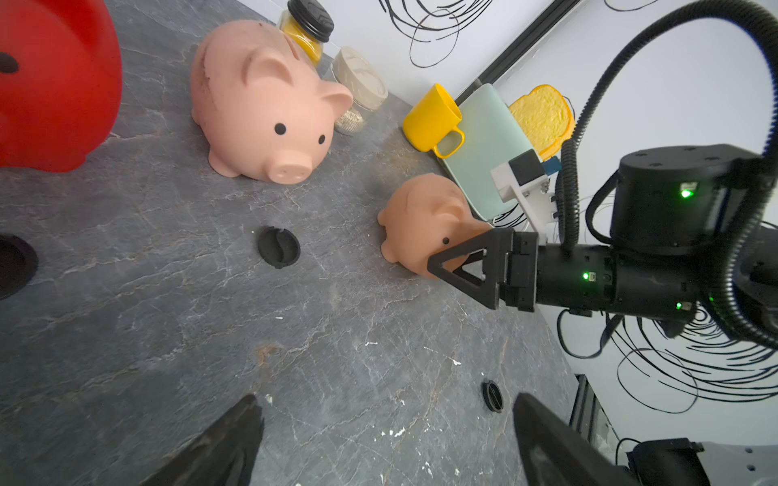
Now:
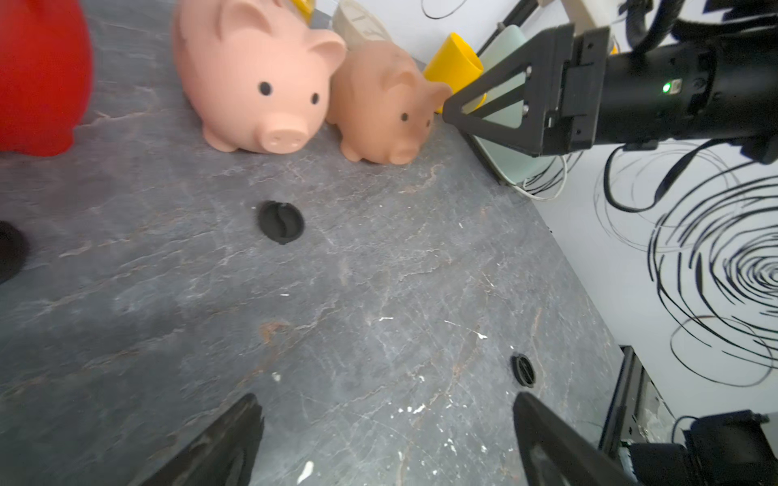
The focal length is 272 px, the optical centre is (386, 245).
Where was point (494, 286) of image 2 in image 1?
[467, 315]
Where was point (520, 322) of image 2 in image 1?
[490, 350]
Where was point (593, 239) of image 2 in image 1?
hidden
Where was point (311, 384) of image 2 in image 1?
[301, 406]
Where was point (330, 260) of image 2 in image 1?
[322, 285]
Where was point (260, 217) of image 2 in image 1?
[259, 241]
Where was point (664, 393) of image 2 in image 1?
[612, 419]
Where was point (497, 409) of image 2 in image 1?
[469, 433]
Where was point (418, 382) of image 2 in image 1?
[399, 406]
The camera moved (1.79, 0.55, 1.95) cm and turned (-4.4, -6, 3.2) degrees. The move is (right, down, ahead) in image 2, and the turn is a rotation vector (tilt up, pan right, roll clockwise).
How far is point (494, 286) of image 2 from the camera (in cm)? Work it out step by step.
Same point in image 1: (467, 315)
Lens distortion: small
Corrected for the turn = (467, 315) rotated by (4.4, 6, -3.2) degrees = (501, 290)
Disparity in x = 501 - 494 = 7 px, too small to triangulate
Estimated depth ≈ 37.8 cm
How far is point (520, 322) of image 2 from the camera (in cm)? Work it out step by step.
Same point in image 1: (490, 350)
Lens distortion: small
Corrected for the turn = (490, 350) rotated by (4.4, 6, -3.2) degrees = (526, 324)
Disparity in x = 526 - 520 = 6 px, too small to triangulate
Estimated depth ≈ 37.7 cm
